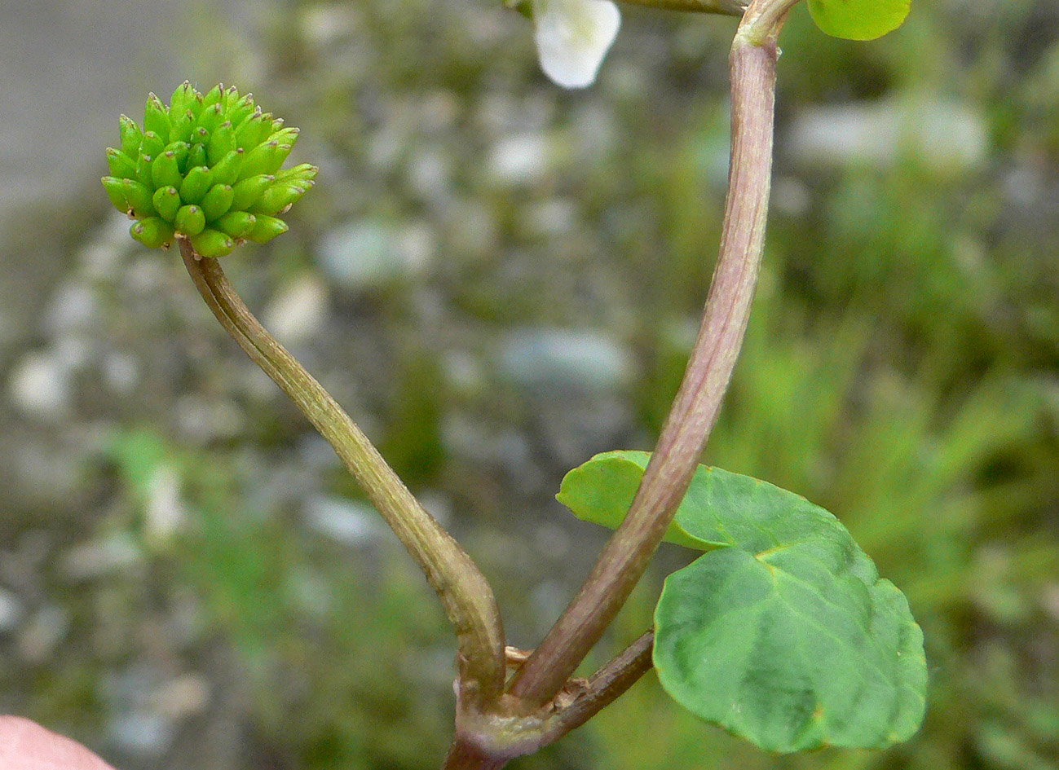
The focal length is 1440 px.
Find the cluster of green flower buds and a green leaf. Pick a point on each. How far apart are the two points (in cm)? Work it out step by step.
Cluster of green flower buds: pixel (205, 170), depth ≈ 3.7 cm
Green leaf: pixel (771, 613), depth ≈ 3.4 cm
Offset across the image ≈ 1.8 cm
Depth offset = 3.7 - 3.4 = 0.3 cm
Straight-line distance = √(offset across the image² + depth offset²) = √(1.8² + 0.3²) = 1.8 cm
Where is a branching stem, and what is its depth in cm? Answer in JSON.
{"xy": [378, 486], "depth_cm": 3.4}
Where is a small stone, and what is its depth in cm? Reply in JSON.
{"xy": [891, 134], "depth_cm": 19.4}
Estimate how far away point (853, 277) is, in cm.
17.6
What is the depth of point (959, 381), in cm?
16.9
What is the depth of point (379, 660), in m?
0.13
